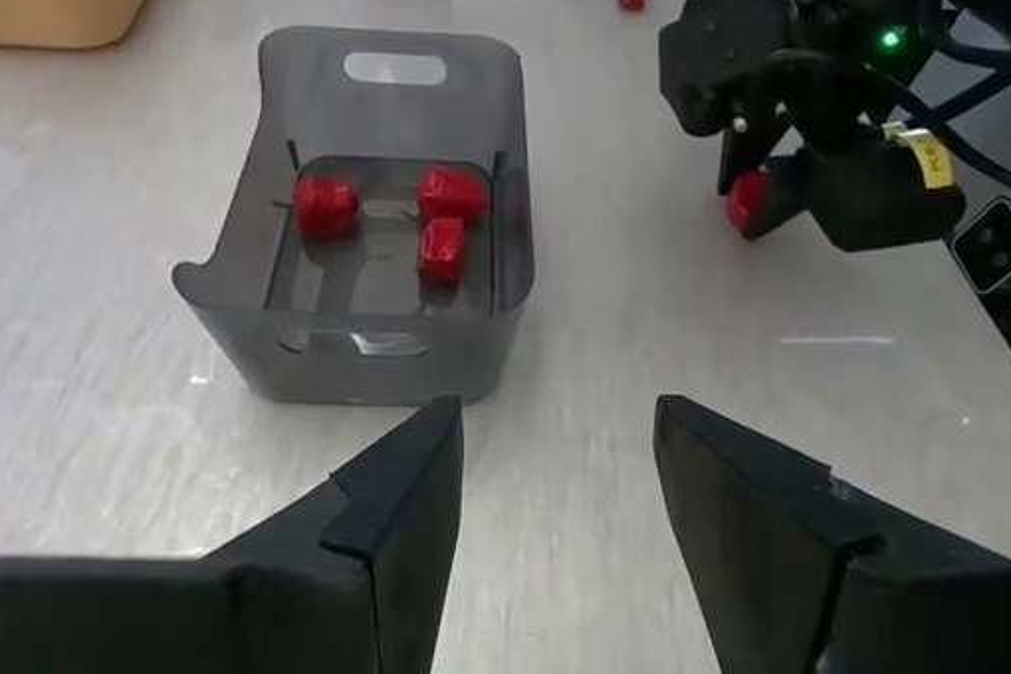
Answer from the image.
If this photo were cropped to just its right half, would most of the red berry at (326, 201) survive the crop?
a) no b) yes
a) no
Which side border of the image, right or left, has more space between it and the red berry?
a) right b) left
a) right
